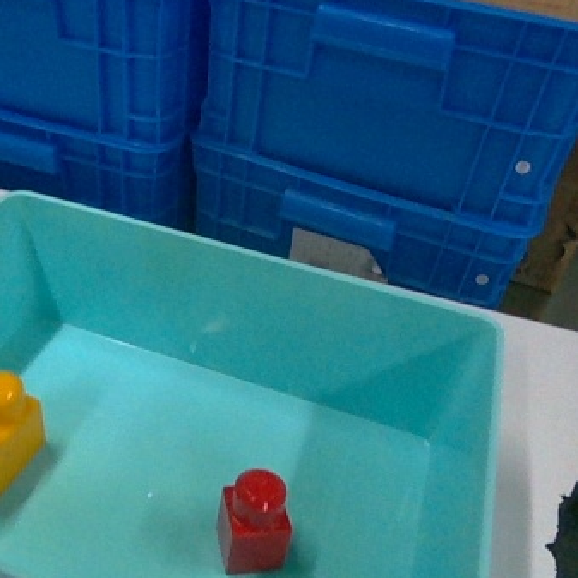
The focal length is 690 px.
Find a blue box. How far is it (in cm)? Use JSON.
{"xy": [448, 103], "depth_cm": 52.2}
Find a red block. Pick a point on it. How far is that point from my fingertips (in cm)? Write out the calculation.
Where the fingertips would meet: pixel (261, 503), depth ~ 10.1 cm
Red block: pixel (252, 520), depth ~ 33.3 cm
Ahead = object depth - fingertip depth = 33.3 - 10.1 = 23.2 cm
Right of the fingertips ~ 1.6 cm
Down from the fingertips ~ 6.1 cm
Distance = sqrt(ahead**2 + right**2 + down**2) = sqrt(23.2**2 + 1.6**2 + 6.1**2) = 24.0 cm
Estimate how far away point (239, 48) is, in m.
0.568
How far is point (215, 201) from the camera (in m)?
0.665
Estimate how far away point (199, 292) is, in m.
0.435
